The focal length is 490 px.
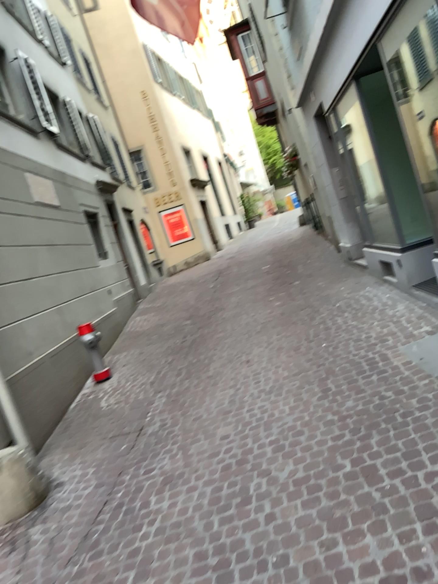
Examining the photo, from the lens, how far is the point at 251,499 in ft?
8.93

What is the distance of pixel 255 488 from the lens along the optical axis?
2807mm

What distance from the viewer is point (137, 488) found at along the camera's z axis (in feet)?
11.1

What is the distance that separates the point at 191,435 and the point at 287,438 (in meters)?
0.94

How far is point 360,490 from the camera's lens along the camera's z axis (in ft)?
7.91

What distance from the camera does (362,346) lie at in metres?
4.29

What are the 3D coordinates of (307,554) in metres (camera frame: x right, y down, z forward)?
(0.39, 1.17, 2.16)

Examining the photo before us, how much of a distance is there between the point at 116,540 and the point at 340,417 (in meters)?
1.57

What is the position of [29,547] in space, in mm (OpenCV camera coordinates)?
(-1215, 1644, 3127)

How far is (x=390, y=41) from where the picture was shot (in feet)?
12.5

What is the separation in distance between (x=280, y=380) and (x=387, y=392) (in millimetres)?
1164

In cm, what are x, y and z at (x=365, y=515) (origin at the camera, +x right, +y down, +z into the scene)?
(67, 103, 224)

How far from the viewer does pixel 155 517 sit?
2951 mm

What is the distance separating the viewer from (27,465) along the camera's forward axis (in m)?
3.69

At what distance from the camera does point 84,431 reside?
4.72m
